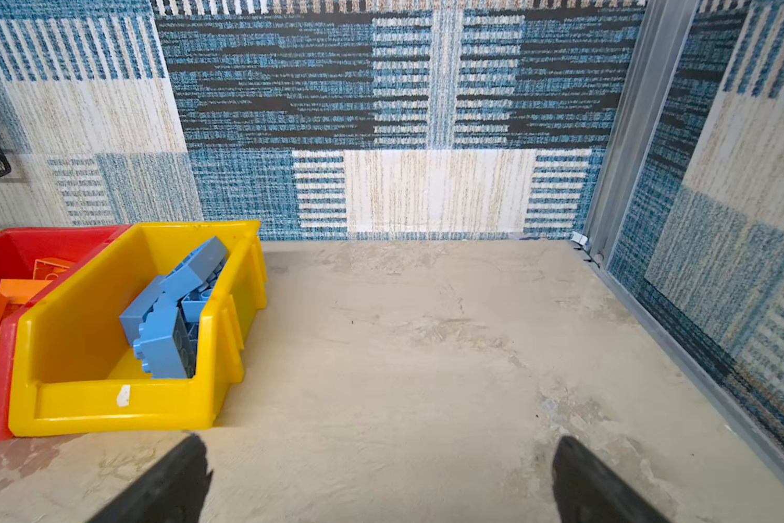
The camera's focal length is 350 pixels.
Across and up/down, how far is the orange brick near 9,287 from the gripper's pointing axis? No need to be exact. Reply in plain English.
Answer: It's 0.31 meters left and 0.06 meters down.
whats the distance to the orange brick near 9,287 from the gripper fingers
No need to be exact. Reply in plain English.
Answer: Something like 0.37 meters.
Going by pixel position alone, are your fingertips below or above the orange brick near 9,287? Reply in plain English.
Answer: The fingertips appear below the orange brick near 9,287 in the image.
